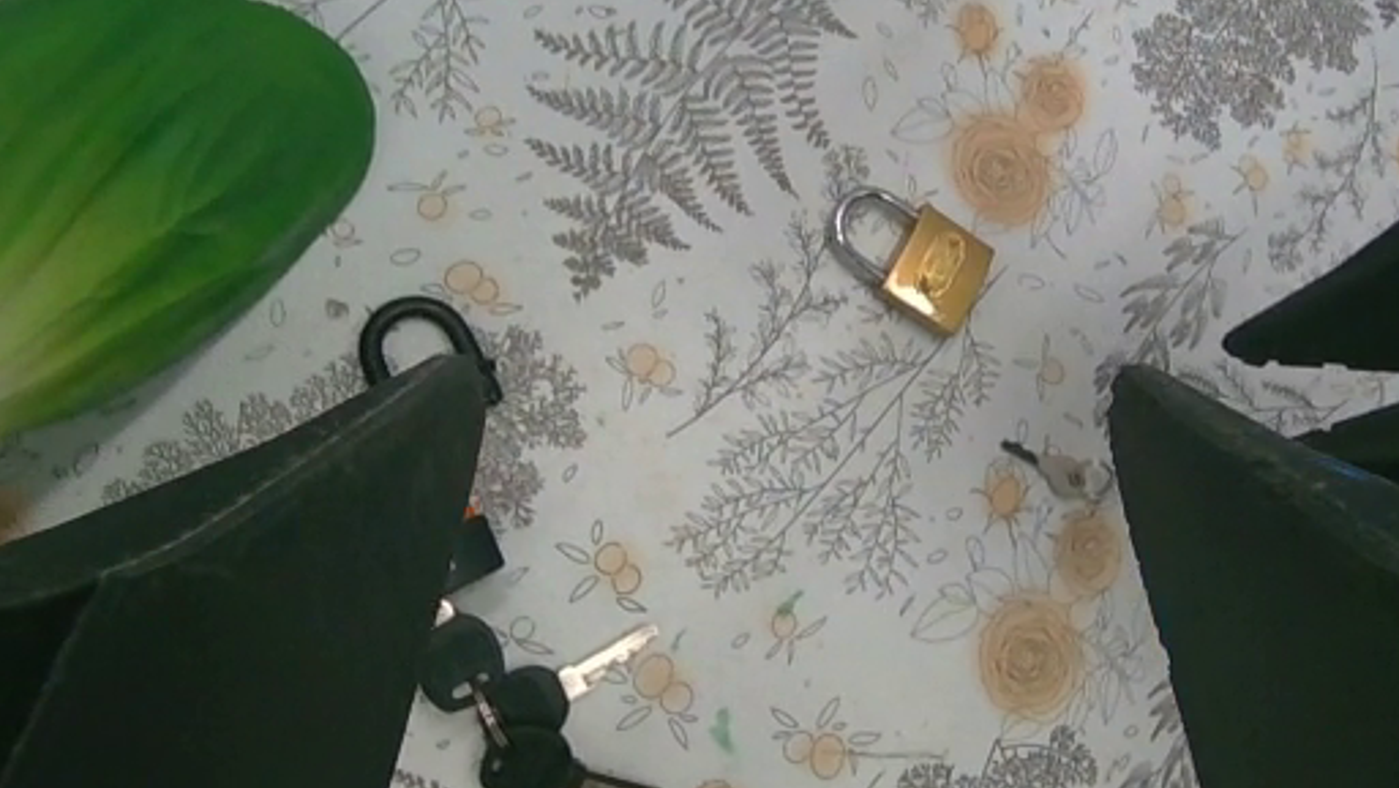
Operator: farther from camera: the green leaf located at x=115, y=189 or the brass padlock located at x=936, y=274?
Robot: The brass padlock
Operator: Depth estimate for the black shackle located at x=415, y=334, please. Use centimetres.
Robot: 31.7 cm
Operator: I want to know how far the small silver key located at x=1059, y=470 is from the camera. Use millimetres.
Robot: 378 mm
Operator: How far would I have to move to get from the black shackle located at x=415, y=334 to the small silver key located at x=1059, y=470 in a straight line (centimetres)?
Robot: 22.1 cm
